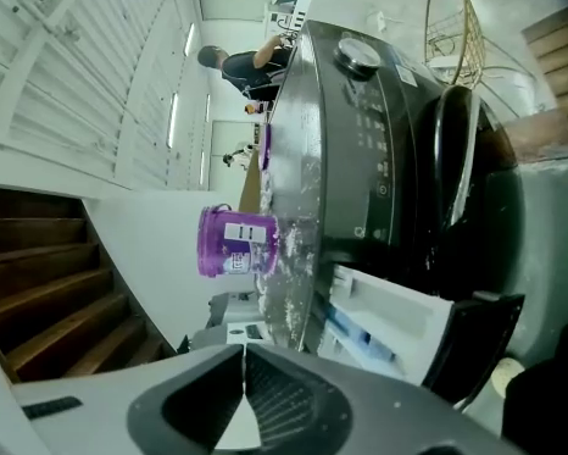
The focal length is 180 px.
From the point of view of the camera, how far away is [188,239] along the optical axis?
4.906ft

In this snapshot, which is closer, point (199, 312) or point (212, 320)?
point (212, 320)

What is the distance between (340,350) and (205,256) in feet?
0.967

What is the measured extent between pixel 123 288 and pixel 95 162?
1521 millimetres

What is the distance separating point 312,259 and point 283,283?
13.1 centimetres

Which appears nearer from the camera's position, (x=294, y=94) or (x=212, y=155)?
(x=294, y=94)

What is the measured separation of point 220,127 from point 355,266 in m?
7.044

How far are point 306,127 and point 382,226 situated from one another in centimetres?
16.3

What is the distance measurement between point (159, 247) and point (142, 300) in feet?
1.776

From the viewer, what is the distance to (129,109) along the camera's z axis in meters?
1.839

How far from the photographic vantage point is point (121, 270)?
1.237 m

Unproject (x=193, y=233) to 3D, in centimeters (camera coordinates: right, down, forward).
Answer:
(-81.0, 4.1, 151.8)

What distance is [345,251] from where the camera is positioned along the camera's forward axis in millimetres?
206

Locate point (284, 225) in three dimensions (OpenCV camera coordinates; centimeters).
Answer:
(0.1, -0.5, 34.4)

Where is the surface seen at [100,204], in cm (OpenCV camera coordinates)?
(-174.9, -29.7, 125.7)

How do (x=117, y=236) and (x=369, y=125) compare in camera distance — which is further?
(x=117, y=236)

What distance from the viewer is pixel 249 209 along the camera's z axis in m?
1.174

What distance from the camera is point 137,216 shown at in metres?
1.374

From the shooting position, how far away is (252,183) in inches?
47.08

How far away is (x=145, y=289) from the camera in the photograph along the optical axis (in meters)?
1.297

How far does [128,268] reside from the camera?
1.265 metres

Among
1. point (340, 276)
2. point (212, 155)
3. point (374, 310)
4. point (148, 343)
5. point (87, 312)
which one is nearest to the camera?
point (374, 310)

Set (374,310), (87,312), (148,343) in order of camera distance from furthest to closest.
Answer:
(148,343) → (87,312) → (374,310)
